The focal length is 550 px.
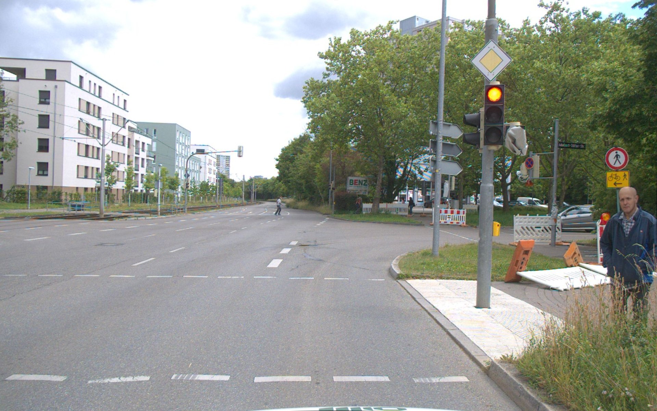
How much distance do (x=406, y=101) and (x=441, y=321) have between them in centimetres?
3968

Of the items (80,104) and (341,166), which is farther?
(80,104)

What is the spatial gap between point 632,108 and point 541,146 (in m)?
22.3

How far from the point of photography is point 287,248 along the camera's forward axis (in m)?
17.0

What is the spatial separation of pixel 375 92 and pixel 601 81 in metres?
24.9

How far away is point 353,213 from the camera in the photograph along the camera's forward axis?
45886mm

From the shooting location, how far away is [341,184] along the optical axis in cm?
5960

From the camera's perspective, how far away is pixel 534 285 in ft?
33.8

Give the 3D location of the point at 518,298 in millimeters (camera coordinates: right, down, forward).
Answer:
(2939, 1459, 8798)

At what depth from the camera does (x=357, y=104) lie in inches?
1834

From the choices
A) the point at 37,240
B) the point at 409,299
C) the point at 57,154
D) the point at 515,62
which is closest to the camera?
the point at 515,62

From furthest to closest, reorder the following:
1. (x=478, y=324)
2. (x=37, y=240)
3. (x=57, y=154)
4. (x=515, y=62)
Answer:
(x=57, y=154) → (x=37, y=240) → (x=515, y=62) → (x=478, y=324)

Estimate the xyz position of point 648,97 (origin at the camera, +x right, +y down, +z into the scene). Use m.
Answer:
(9.48, -3.01, 16.66)

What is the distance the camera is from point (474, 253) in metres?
15.1

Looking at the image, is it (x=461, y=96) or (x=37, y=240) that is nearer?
(x=37, y=240)

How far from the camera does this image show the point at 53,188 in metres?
70.0

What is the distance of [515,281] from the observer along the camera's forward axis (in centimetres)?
1082

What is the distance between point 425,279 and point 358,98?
32.1m

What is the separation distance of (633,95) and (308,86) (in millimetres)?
31847

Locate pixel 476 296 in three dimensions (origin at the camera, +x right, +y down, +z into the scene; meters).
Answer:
(2.30, 1.45, 8.90)

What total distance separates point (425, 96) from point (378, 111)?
228 inches

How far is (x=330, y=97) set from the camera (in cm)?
4521

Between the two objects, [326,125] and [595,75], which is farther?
[326,125]
